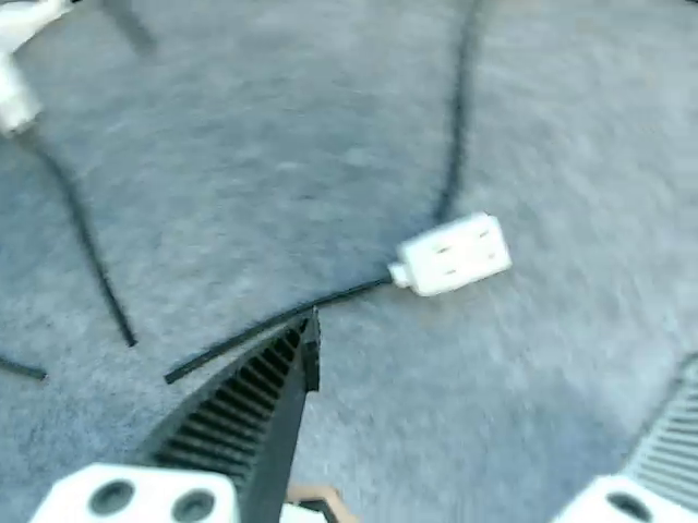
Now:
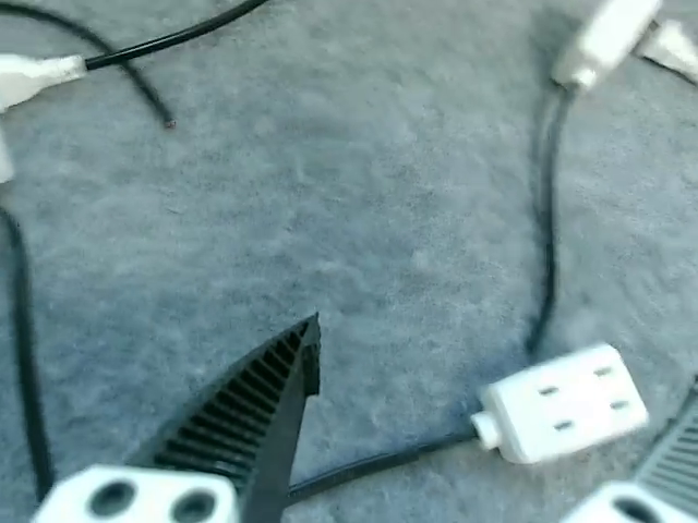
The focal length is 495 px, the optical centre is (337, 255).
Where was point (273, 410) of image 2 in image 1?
on the gripper
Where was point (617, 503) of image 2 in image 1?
on the gripper
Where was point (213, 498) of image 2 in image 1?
on the gripper
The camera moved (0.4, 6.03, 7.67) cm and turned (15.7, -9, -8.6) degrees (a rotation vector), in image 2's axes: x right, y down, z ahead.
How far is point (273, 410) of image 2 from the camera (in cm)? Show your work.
In image 1: it moves with the camera, so can't triangulate
Depth ≈ 10.2 cm
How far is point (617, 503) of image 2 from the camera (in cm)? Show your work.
In image 1: it moves with the camera, so can't triangulate
Depth ≈ 7.4 cm
